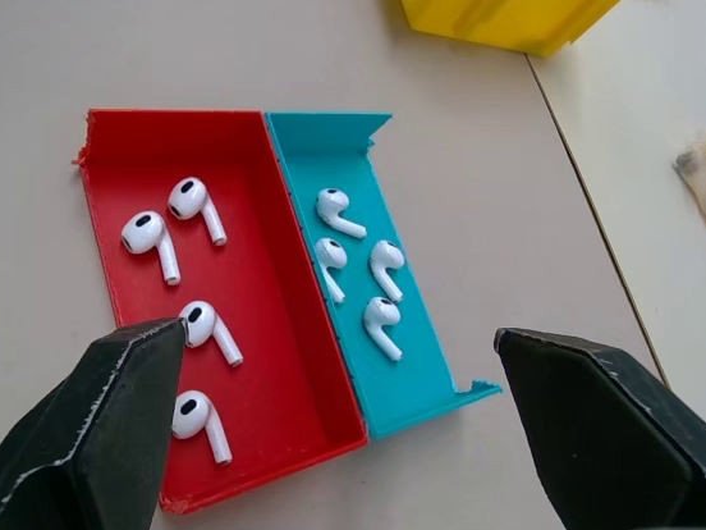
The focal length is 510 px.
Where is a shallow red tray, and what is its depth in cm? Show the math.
Position in the image: (285, 403)
Endpoints: (115, 317), (312, 269)
Span in the image = sqrt((312 - 115)^2 + (317 - 269)^2) = 203 px
Physical span ≈ 7.9 cm
Depth = focal length * physical span / span in the image = 510 * 7.9 / 203 = 19.8 cm
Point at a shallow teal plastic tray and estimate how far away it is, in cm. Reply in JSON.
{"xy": [322, 147], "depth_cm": 25.8}
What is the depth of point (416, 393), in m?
0.234
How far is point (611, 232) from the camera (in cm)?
35.0
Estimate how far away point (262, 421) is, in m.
0.202
